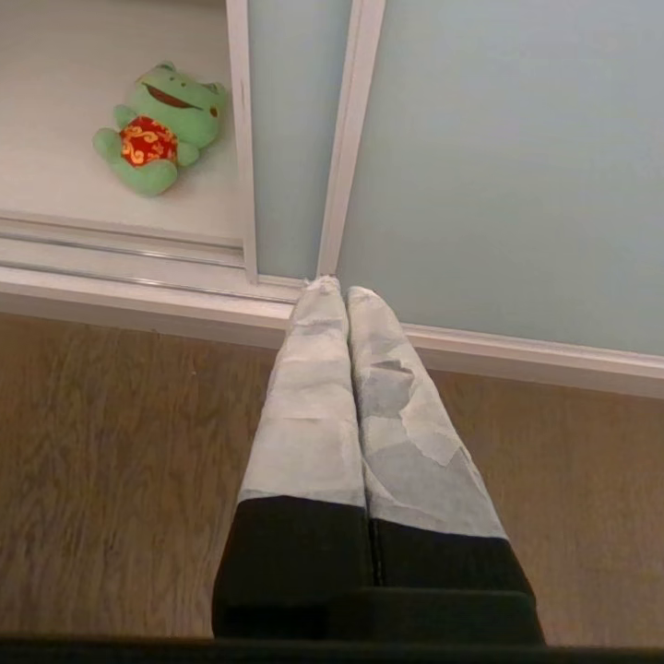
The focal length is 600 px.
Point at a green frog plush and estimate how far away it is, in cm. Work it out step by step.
Location: (170, 113)
Edge pixels: (118, 176), (199, 83)
Span in the image = √((199 - 118)² + (176 - 83)²) = 123 px
Actual span ≈ 15.8 cm
Distance = focal length × actual span / span in the image = 600 × 15.8 / 123 = 77.1 cm
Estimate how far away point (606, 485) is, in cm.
70.9
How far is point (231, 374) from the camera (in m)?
0.75
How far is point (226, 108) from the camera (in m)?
0.80
